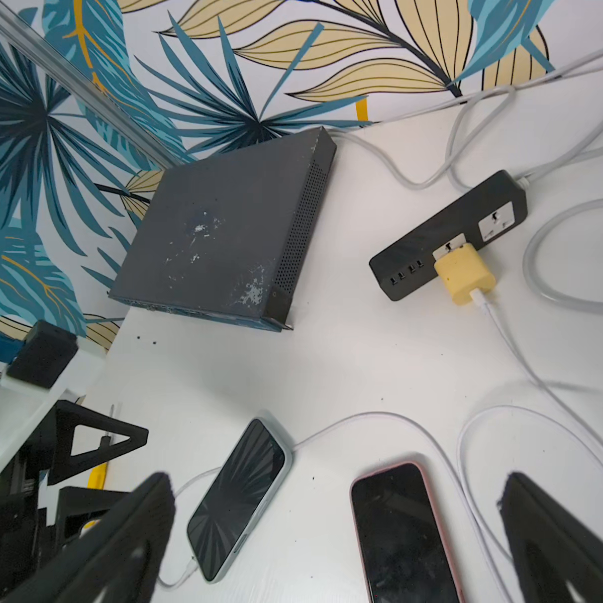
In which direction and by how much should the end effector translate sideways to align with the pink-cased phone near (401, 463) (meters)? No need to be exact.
My estimate is 0.06 m to the right.
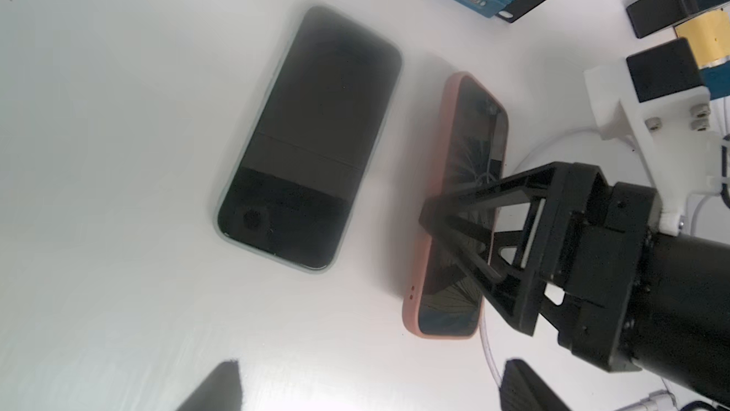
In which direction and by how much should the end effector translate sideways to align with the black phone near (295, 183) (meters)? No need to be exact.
My estimate is 0.04 m to the left.
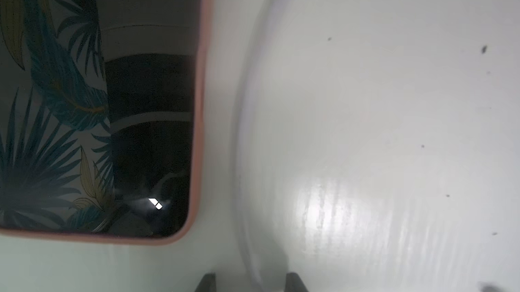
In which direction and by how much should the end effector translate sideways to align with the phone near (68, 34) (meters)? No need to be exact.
My estimate is 0.06 m to the left.
